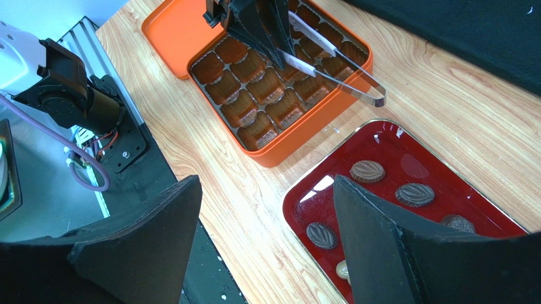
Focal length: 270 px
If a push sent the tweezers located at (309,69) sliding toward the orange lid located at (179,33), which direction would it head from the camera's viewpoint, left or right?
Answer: left
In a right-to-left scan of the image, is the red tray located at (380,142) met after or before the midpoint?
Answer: before
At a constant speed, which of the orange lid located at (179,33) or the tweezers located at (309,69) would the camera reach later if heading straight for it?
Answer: the orange lid
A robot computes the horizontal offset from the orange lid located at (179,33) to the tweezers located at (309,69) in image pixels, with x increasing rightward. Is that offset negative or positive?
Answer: positive
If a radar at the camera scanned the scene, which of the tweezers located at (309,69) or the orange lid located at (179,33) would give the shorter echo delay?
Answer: the tweezers
